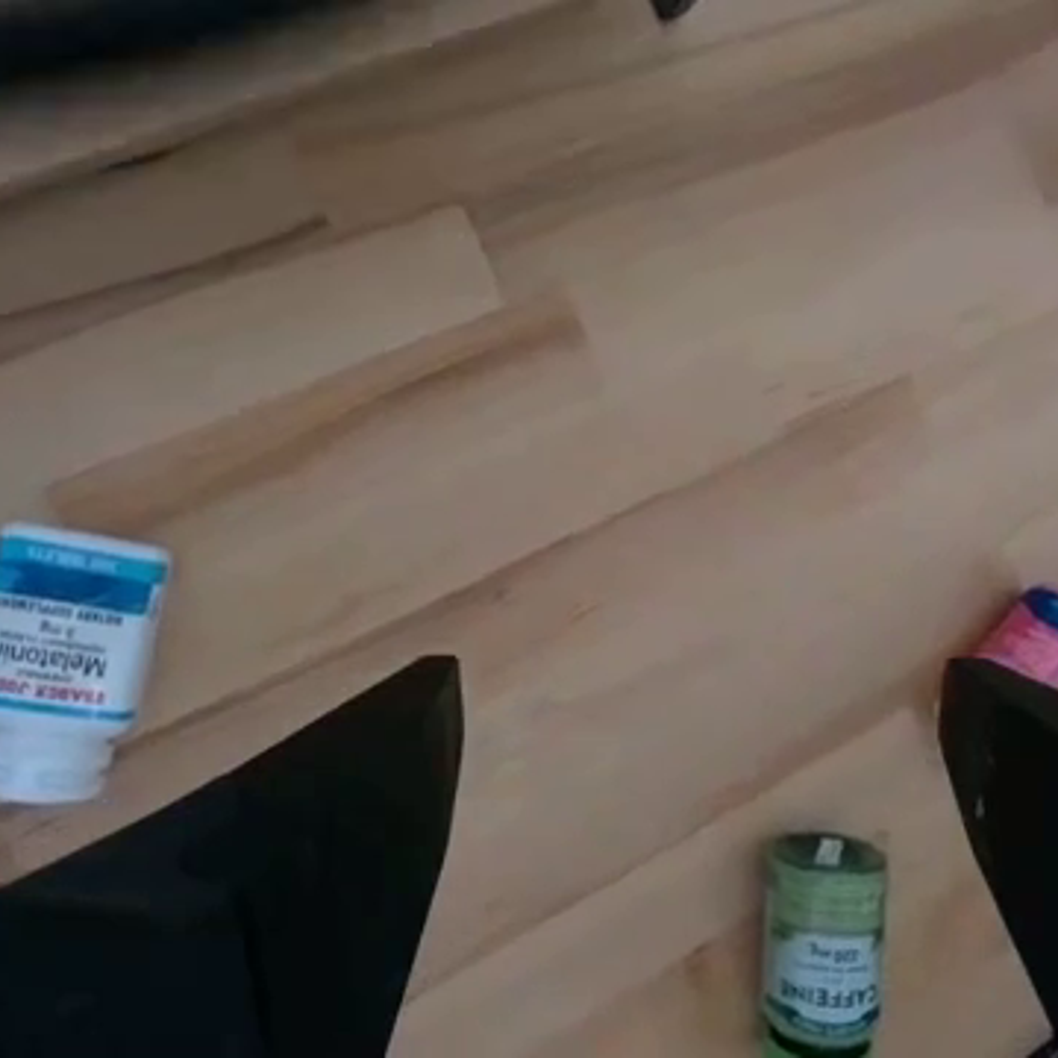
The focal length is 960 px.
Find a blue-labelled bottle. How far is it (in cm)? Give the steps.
Location: (54, 662)
Edge pixels: (32, 803), (83, 534)
Apparent span = √((83 − 32)² + (803 − 534)²) = 274 px
True span ≈ 8.3 cm
Depth = focal length × true span ÷ apparent span = 960 × 8.3 ÷ 274 = 29.1 cm
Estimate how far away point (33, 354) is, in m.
0.319
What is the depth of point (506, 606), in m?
0.376
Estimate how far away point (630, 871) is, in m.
0.397
